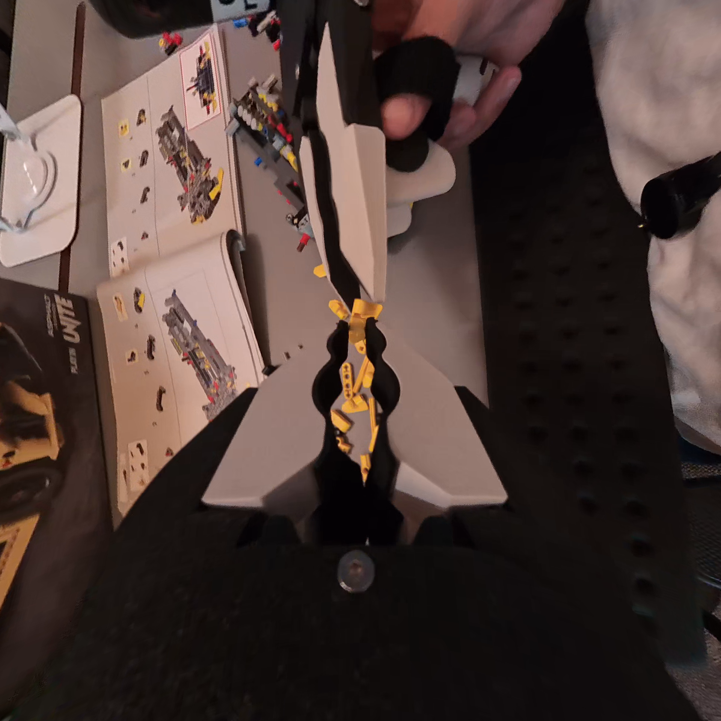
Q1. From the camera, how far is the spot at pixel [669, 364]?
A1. approx. 0.19 meters

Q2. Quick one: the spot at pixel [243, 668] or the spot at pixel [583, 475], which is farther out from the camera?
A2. the spot at pixel [583, 475]

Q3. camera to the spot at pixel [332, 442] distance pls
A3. approx. 0.08 meters

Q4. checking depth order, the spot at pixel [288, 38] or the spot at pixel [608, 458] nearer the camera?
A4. the spot at pixel [288, 38]

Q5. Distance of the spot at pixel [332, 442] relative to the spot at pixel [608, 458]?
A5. approx. 0.19 meters

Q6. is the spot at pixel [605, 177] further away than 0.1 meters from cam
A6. yes

